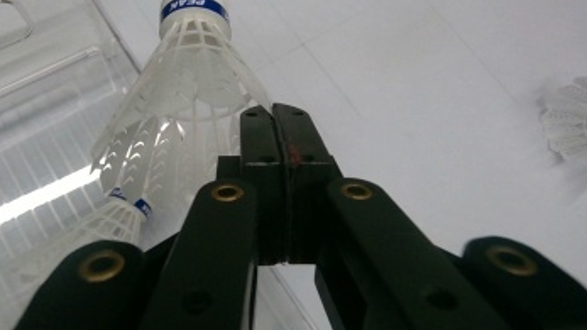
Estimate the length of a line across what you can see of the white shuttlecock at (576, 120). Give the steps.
Physical size: about 6.0 cm
Edges: (576, 78), (576, 156)
Apparent size = 156 - 78 = 78 px
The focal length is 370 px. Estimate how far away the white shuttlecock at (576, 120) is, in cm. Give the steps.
Distance from the camera = focal length * physical size / apparent size = 370 * 6.0 / 78 = 28.5 cm
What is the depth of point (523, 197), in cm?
26.8
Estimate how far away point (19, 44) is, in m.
0.25
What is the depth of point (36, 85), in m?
0.25
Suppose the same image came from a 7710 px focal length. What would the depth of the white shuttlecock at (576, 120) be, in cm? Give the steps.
Distance from the camera = focal length * physical size / apparent size = 7710 * 6.0 / 78 = 593.1 cm
